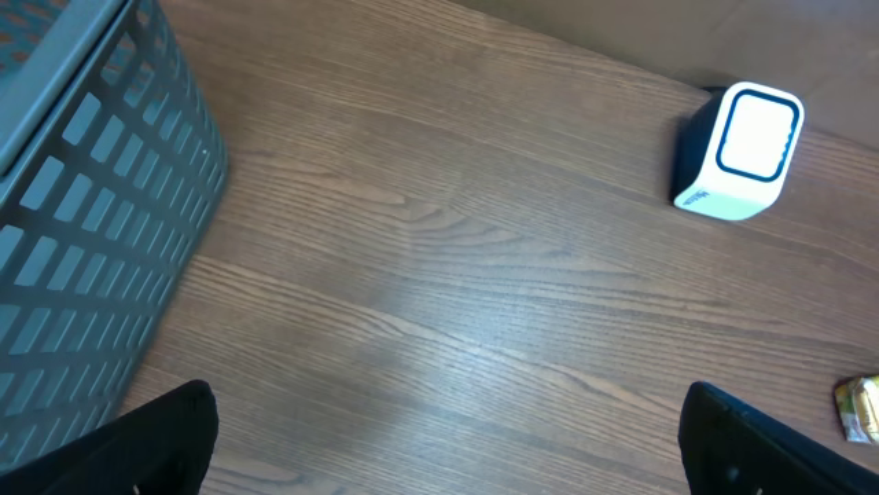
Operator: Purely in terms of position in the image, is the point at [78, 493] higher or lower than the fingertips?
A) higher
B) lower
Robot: B)
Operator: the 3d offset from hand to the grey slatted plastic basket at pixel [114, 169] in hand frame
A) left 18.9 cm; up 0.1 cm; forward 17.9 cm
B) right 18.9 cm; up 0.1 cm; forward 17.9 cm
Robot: A)
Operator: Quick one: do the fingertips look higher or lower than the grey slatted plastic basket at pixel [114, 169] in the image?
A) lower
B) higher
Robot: A)
